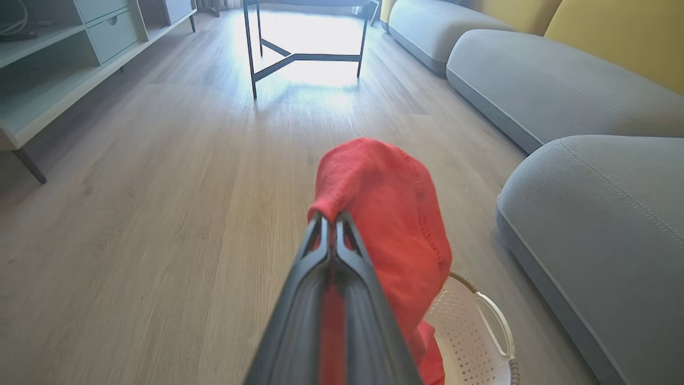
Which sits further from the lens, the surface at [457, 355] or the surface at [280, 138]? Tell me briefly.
The surface at [280, 138] is more distant.
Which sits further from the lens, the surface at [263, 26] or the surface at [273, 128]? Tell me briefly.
The surface at [263, 26] is more distant.
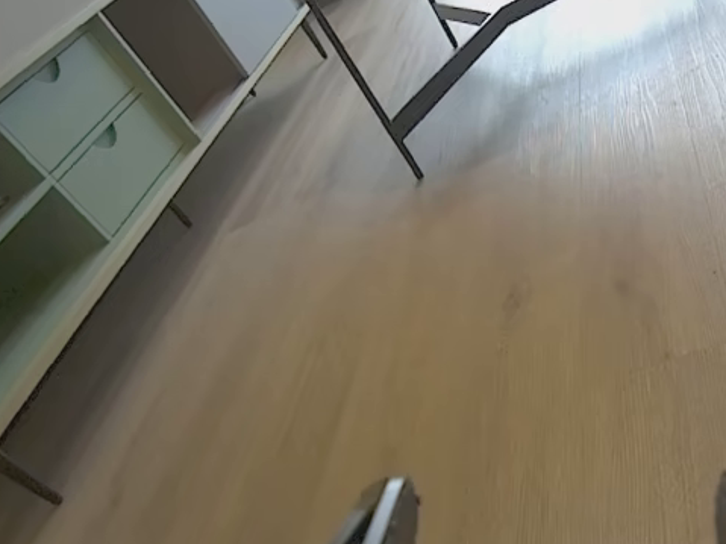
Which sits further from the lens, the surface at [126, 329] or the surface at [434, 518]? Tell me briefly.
The surface at [126, 329] is more distant.
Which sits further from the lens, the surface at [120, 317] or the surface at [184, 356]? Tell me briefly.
The surface at [120, 317] is more distant.
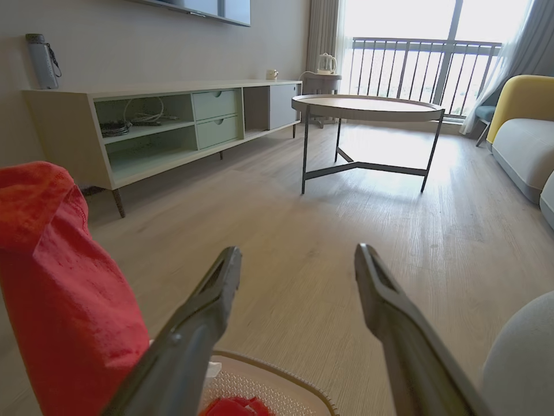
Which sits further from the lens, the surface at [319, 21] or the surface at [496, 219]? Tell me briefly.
The surface at [319, 21] is more distant.
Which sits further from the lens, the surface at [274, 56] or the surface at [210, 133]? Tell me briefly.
The surface at [274, 56] is more distant.
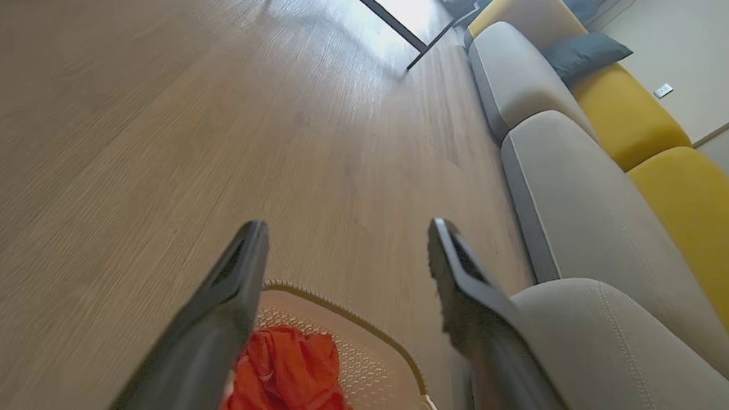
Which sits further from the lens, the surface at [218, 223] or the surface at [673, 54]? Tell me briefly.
The surface at [673, 54] is more distant.
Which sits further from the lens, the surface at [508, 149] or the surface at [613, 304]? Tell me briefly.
The surface at [508, 149] is more distant.
